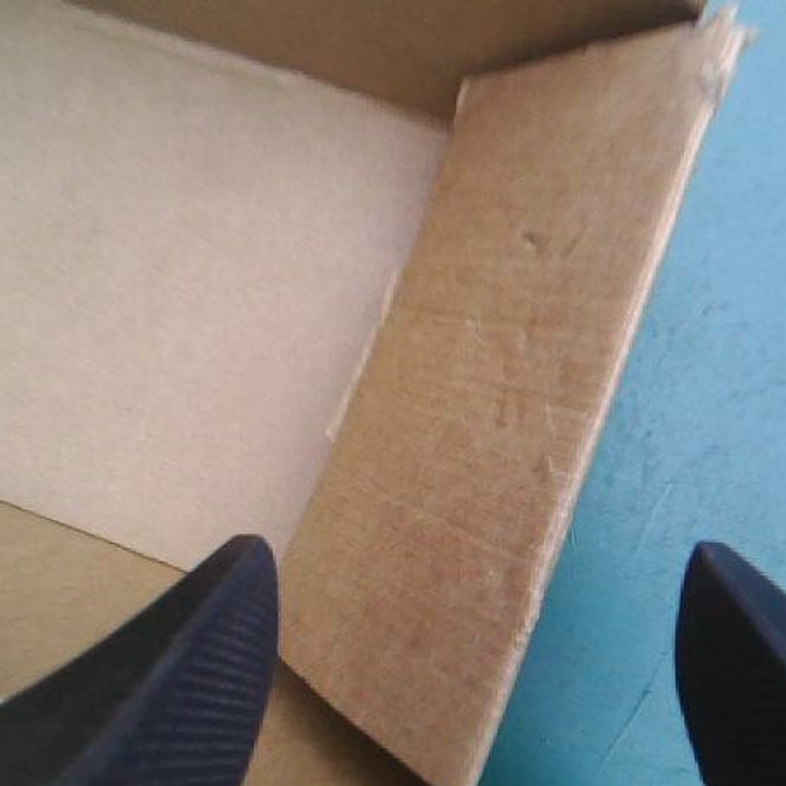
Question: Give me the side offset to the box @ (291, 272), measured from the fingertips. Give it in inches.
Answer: left: 2.6

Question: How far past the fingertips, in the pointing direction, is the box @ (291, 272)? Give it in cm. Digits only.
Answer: 19.4

